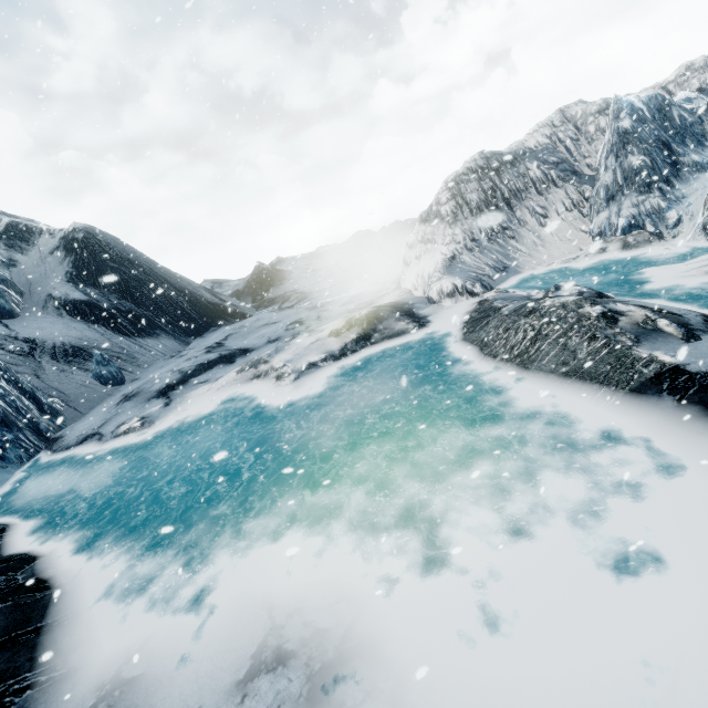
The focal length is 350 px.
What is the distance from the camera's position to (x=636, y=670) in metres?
2.97

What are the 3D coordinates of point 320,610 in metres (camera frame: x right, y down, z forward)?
(-0.40, 3.05, 4.21)

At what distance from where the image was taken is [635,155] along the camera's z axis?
46.6ft

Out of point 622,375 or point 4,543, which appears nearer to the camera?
point 622,375

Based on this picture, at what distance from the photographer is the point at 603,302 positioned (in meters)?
7.50

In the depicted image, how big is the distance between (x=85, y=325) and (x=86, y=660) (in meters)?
21.8

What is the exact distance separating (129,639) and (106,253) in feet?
91.3

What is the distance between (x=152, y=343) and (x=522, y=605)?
24.0 metres

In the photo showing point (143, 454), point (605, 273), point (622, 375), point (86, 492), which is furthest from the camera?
point (605, 273)

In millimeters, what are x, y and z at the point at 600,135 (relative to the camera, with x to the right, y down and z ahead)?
(12157, -10791, 17484)

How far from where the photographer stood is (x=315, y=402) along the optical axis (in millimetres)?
9930

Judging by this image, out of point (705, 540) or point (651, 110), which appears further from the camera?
point (651, 110)

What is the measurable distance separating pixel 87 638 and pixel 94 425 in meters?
11.2

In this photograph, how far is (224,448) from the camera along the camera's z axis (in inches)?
373

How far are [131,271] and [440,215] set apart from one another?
72.9 ft

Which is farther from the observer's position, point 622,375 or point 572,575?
point 622,375

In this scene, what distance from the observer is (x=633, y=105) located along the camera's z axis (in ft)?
49.8

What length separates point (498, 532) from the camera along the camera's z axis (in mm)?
4551

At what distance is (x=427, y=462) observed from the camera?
6207 millimetres

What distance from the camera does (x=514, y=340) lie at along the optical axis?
812 cm

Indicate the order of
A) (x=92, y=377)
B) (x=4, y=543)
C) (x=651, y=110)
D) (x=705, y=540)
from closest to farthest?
(x=705, y=540), (x=4, y=543), (x=651, y=110), (x=92, y=377)

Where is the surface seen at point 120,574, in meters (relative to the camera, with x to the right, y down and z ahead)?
(-4.07, 3.84, 6.16)

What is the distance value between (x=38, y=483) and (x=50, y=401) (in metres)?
6.29
